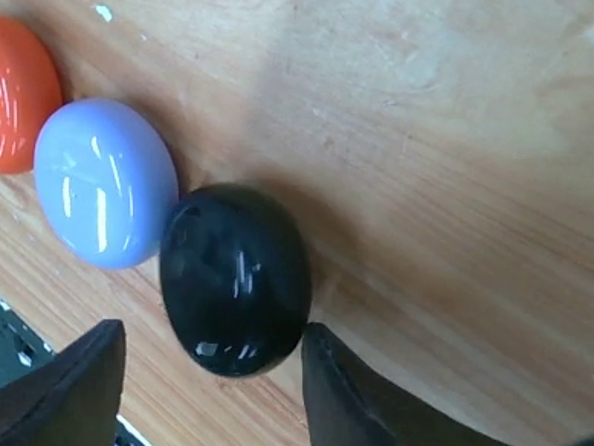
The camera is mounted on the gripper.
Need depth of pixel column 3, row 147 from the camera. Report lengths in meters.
0.172 meters.
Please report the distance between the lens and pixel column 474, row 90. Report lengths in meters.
0.123 meters.
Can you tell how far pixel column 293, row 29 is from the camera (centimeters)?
13.8 centimeters.
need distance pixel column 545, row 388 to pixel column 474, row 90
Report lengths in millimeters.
67 millimeters.
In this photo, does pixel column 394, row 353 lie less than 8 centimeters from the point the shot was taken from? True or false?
False.
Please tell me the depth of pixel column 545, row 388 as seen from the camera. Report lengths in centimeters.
13.4 centimeters.
